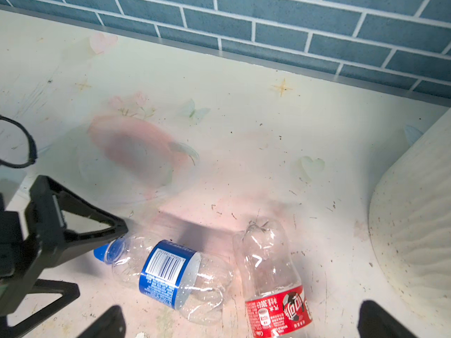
For a 2.4 in opening, is the barcode narrow enough?

yes

Estimate how far from the lens the red-labelled bottle seen at [279, 317] is. Roughly is fine.

about 9 in

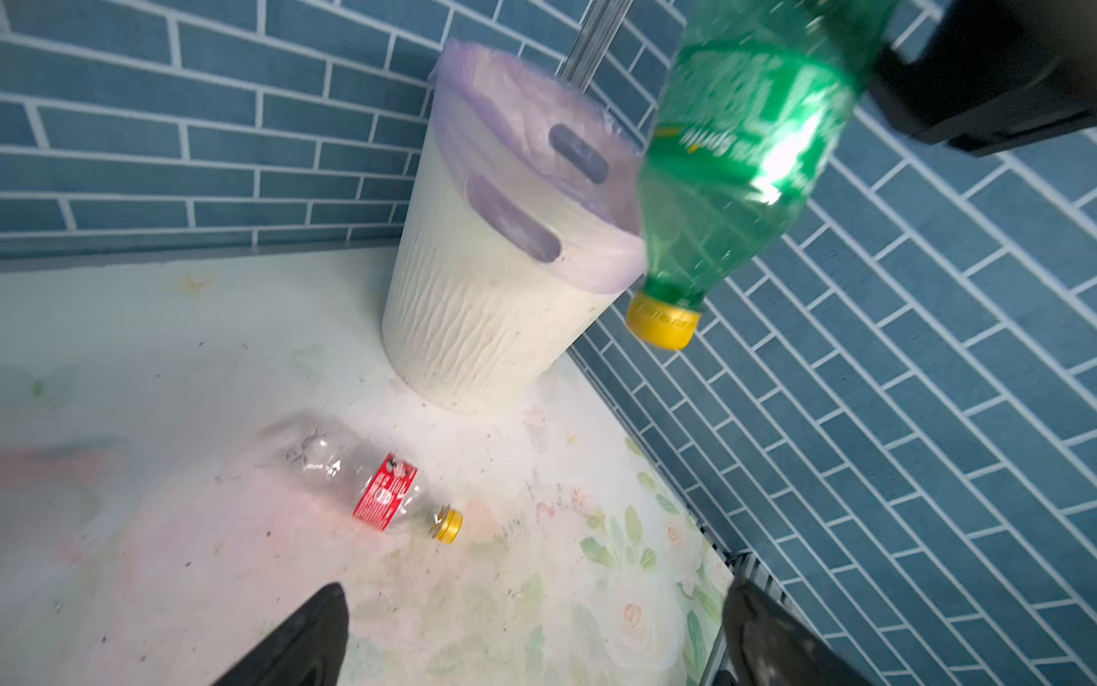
Estimate how far from the lens the yellow cap seen at [664, 324] is. Roughly is fine.

about 6 in

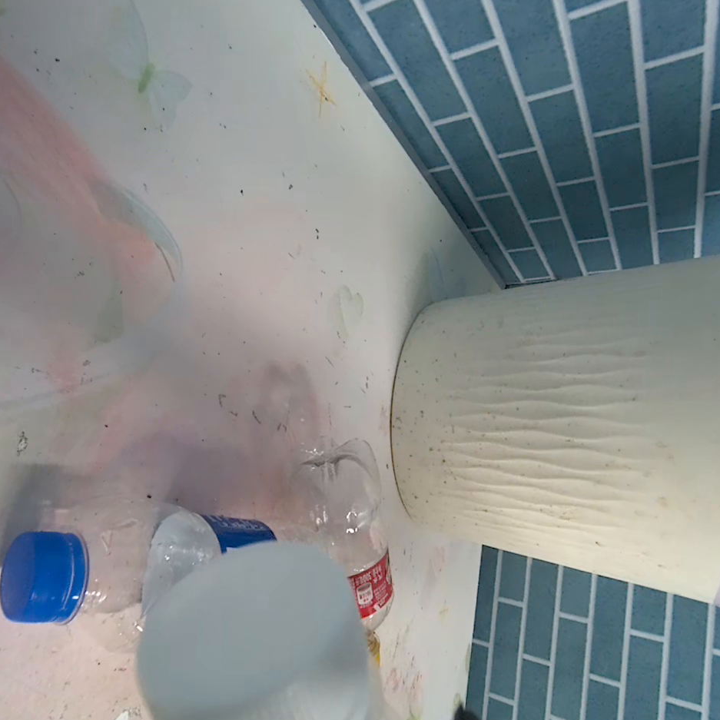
Estimate how far from the lens the blue cap is. Roughly is fine.

about 7 in

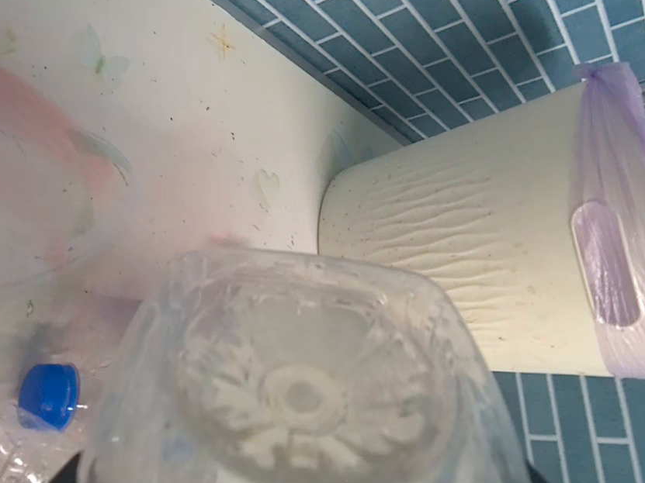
Estimate how far from the lens the blue cap is. Roughly is fine.

about 10 in

